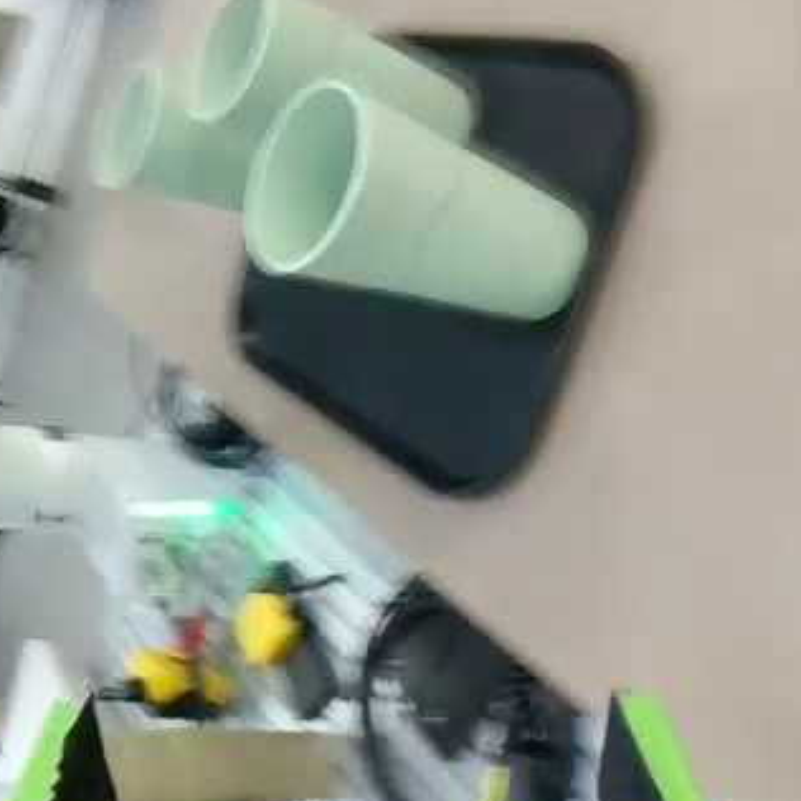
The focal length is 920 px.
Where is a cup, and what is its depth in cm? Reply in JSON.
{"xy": [363, 198], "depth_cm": 35.9}
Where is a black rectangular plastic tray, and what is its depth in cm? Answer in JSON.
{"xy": [447, 389], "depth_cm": 53.4}
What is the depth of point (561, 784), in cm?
59.0
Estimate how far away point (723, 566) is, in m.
0.379
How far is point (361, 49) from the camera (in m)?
0.475
